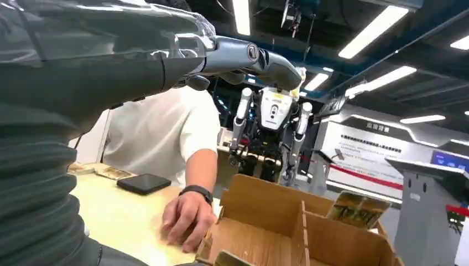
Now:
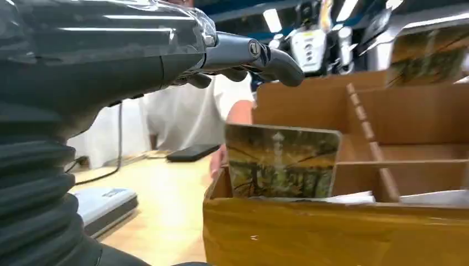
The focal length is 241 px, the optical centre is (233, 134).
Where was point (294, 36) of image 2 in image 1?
[266, 92]
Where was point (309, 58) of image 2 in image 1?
[272, 116]
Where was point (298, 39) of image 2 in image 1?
[269, 96]
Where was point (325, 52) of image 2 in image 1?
[286, 116]
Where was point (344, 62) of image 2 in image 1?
[299, 131]
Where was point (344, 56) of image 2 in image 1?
[301, 126]
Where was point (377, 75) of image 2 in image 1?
[321, 198]
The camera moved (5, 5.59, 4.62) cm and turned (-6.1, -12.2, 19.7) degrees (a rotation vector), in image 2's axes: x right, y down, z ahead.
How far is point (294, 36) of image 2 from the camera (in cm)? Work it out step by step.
Same point in image 1: (266, 92)
Lens distortion: small
Without the rotation = (266, 92) rotated by (6.1, 12.2, -19.7) degrees = (299, 44)
Disparity in y = 44 - 36 = 8 px, too small to triangulate
Estimated depth ≈ 192.6 cm
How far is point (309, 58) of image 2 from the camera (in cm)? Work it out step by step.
Same point in image 1: (272, 116)
Lens distortion: small
Without the rotation = (272, 116) rotated by (6.1, 12.2, -19.7) degrees = (314, 66)
Disparity in y = 66 - 58 = 8 px, too small to triangulate
Estimated depth ≈ 190.0 cm
